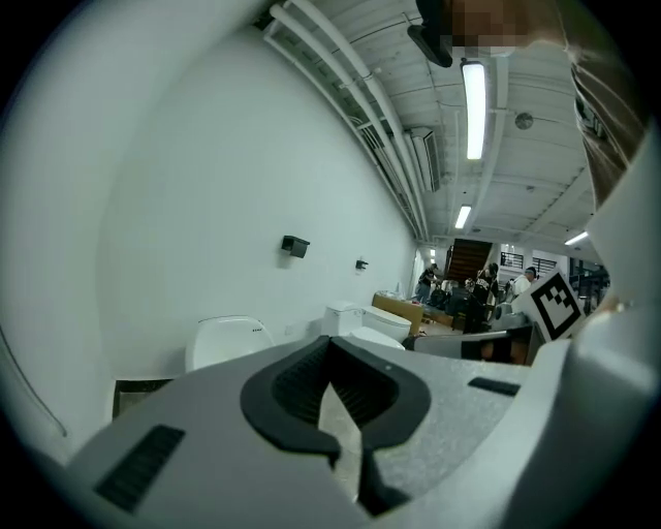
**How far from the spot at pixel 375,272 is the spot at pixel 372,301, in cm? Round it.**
approx. 52 cm

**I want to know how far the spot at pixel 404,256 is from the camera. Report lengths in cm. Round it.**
approx. 391 cm

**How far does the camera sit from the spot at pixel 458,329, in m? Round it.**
approx. 3.46 m

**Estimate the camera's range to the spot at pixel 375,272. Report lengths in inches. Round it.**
approx. 98 in

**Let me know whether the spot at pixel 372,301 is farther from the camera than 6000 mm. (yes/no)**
no

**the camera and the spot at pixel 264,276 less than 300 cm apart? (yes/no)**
yes

